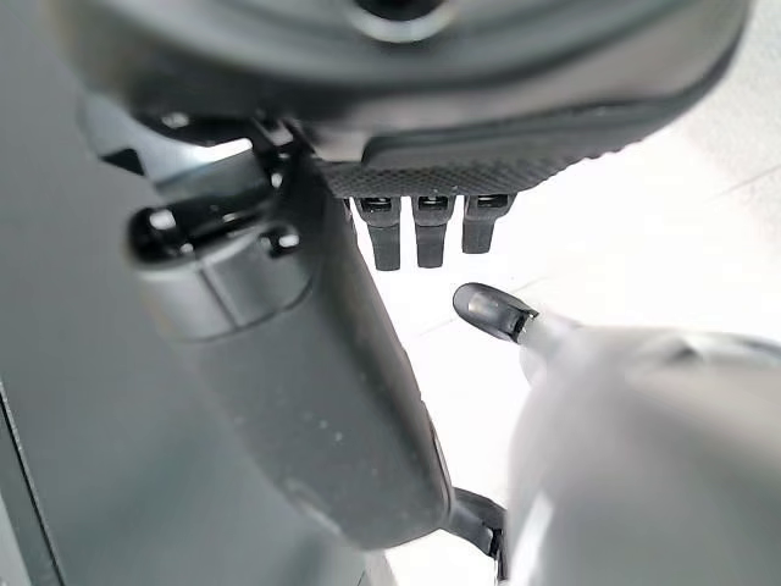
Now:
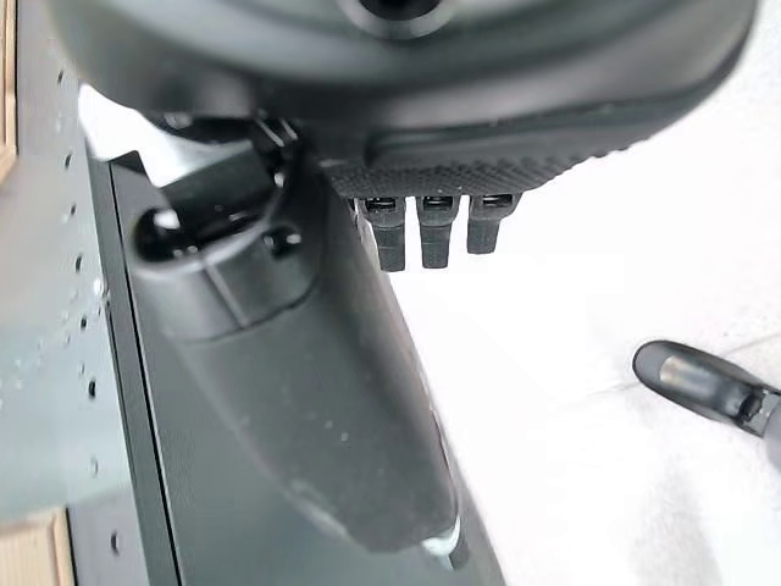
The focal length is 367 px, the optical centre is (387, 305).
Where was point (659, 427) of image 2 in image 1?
[462, 353]
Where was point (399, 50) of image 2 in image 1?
on the gripper
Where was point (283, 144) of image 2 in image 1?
on the gripper
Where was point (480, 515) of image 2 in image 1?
hidden
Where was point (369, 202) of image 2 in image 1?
on the gripper
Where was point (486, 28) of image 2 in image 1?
on the gripper
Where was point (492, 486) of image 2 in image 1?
hidden
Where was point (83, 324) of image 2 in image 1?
out of view
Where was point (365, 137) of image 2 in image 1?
on the gripper
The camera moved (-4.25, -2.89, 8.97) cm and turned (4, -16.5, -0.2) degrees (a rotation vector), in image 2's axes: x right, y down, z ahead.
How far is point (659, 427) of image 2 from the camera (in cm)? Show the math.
In image 1: (462, 353)
Lens distortion: small
Without the rotation = (462, 353) rotated by (-4, 16.5, 0.2) degrees = (584, 387)
Disparity in x = 584 - 659 = -75 px
Pixels from centre = 584 - 387 = 197 px
Depth = (focal length · move right - pixels from centre · move ahead) / disparity = (367 · (-4.25) - 197 · 8.97) / (-75) = (-1559.75 - 1767.09) / (-75) = -3326.84 / (-75) = 44.4 cm
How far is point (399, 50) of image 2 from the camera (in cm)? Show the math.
In image 1: it moves with the camera, so can't triangulate
Estimated depth ≈ 4.4 cm
